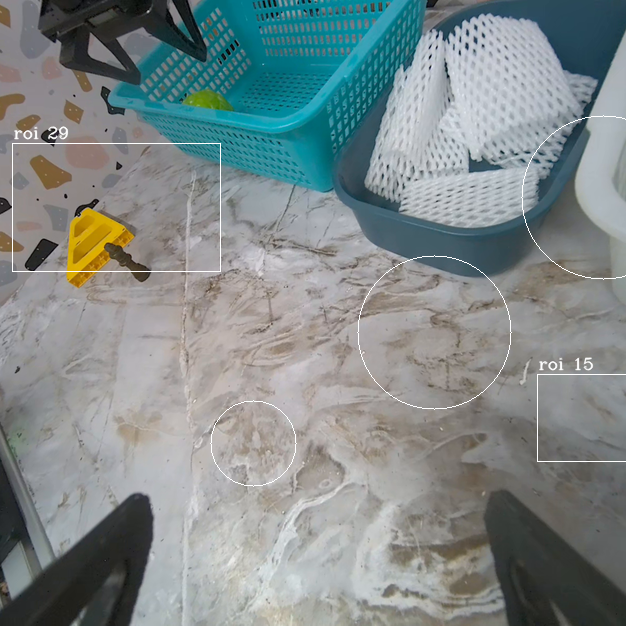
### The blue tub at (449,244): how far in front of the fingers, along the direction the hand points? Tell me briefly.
Something like 16.4 cm.

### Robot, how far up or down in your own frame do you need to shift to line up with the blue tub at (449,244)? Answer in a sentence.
Shift 2.1 cm up to line up.

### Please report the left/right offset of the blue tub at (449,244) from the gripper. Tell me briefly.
8.4 cm right.

